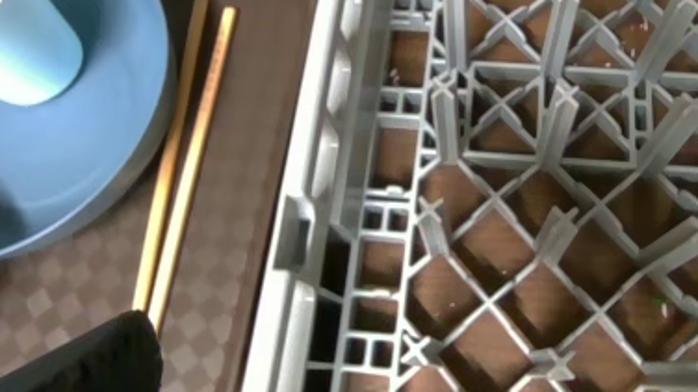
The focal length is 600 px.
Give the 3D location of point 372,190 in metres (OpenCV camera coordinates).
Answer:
(0.013, -0.003, 0.323)

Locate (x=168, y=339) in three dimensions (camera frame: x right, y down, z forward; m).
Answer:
(-0.092, 0.074, 0.340)

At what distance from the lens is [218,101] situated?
375mm

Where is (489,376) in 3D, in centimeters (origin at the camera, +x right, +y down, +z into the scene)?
(7.1, 9.0, 30.2)

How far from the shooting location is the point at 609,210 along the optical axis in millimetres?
291

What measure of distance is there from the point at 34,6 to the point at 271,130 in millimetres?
139

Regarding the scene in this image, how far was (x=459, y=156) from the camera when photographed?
12.55 inches

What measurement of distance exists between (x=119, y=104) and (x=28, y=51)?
2.15 inches

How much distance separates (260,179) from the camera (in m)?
0.35

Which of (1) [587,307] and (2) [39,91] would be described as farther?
(2) [39,91]

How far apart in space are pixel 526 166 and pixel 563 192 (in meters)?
0.02

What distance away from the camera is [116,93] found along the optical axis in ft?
1.25

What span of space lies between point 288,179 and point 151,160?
0.16 m

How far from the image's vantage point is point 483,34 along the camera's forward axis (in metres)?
0.34

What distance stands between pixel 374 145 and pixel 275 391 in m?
0.15

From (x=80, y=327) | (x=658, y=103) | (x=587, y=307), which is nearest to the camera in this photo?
(x=587, y=307)

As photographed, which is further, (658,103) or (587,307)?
(658,103)

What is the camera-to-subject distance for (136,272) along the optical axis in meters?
0.35

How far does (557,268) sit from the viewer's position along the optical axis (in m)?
0.30

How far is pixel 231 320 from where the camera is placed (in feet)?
1.10

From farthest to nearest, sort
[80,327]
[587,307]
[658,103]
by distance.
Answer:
1. [80,327]
2. [658,103]
3. [587,307]

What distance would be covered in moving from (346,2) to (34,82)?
0.19 metres
